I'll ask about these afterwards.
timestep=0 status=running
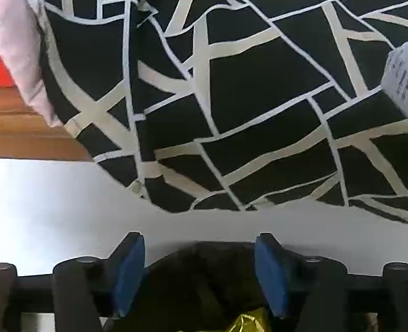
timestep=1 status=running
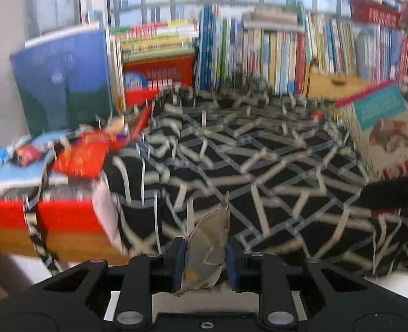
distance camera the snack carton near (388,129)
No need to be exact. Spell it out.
Thirteen centimetres.

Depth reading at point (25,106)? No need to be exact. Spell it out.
Forty-four centimetres.

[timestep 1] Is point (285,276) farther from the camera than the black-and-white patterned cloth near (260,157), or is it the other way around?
The black-and-white patterned cloth near (260,157).

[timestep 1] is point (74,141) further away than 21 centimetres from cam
Yep.

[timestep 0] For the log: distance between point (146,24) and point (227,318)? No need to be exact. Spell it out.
Forty-two centimetres.

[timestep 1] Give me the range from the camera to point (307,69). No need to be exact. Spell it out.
Seventy-seven centimetres.

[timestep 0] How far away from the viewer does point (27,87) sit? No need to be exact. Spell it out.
Nineteen centimetres.

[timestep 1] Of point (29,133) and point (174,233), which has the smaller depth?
Point (174,233).

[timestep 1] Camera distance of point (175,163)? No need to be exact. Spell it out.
Forty-four centimetres.

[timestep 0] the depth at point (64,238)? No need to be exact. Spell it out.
Forty-six centimetres.

